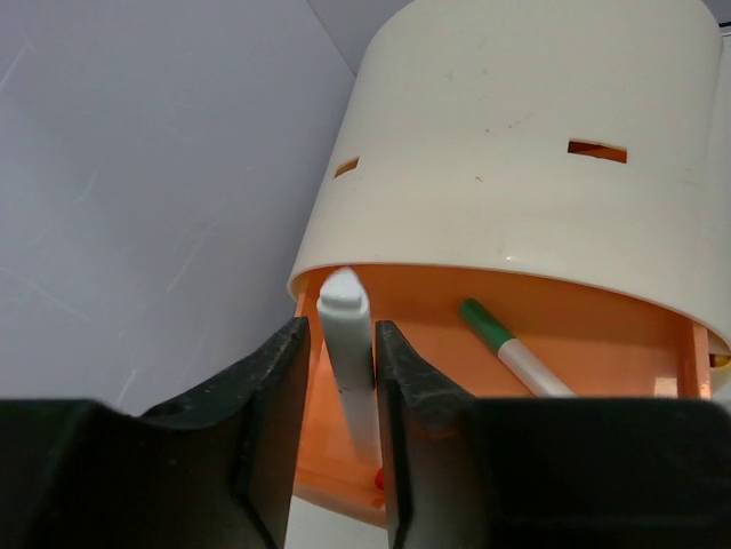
how far away is the white pen @ (346, 309) from the camera in this shot
(A) 6.2 cm (B) 12.5 cm (C) 8.8 cm
(B)
Can you tell how far the green-cap pen @ (503, 343) is from the camera?
(A) 4.6 cm (B) 2.2 cm (C) 21.4 cm (D) 9.9 cm
(C)
Which sits further from the lens, the cabinet @ (536, 149) or pixel (101, 406)?
(A) the cabinet @ (536, 149) (B) pixel (101, 406)
(A)
